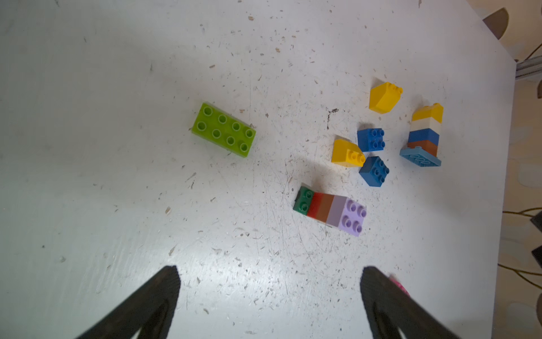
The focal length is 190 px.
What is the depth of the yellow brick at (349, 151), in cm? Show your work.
Physical size ≈ 3.3 cm
Opposite edges: (345, 166), (352, 143)
Apparent size = √((352 − 345)² + (166 − 143)²) = 24 px
Distance from the camera = focal length × physical size ÷ apparent size = 190 × 3.3 ÷ 24 = 26.1 cm
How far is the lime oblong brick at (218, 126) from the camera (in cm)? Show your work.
Physical size ≈ 6.3 cm
Opposite edges: (197, 116), (252, 143)
Apparent size = √((252 − 197)² + (143 − 116)²) = 61 px
Distance from the camera = focal length × physical size ÷ apparent size = 190 × 6.3 ÷ 61 = 19.6 cm
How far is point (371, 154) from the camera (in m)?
0.30
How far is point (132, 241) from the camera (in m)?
0.18
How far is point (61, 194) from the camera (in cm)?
15.9
